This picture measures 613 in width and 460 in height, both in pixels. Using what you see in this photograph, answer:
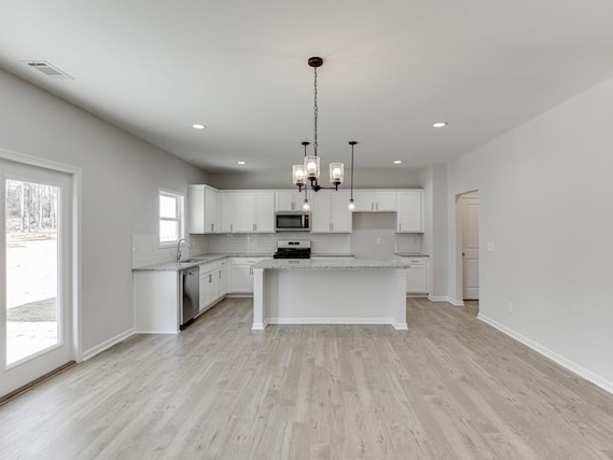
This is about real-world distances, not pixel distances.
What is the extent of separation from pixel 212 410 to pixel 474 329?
3.63 m

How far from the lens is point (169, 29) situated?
209 centimetres

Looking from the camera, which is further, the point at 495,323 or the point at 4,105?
the point at 495,323

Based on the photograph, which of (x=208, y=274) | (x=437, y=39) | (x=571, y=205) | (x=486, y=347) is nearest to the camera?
(x=437, y=39)

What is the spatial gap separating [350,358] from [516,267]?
7.88ft

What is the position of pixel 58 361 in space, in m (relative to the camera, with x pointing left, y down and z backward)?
(2.43, 1.29, -3.23)

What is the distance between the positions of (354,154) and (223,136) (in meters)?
2.24

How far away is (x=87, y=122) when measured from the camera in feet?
11.7

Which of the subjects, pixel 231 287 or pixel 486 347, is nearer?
pixel 486 347

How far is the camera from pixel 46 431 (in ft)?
7.43

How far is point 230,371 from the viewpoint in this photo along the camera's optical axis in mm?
3207

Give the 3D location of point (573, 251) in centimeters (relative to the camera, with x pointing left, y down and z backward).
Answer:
(-262, 21, -311)

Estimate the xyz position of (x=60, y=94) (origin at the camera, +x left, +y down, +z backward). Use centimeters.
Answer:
(232, -128, -310)

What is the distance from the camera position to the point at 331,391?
2.76 meters

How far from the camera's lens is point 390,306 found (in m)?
4.71

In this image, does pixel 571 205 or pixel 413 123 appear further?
pixel 413 123

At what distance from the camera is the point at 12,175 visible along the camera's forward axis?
277cm

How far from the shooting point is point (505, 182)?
4238 millimetres

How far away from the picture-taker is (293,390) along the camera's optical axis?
2794 mm

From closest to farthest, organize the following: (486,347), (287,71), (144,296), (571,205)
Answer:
1. (287,71)
2. (571,205)
3. (486,347)
4. (144,296)

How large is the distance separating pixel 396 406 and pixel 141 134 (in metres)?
4.32

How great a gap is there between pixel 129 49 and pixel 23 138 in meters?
1.38

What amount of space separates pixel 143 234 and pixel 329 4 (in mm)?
3920
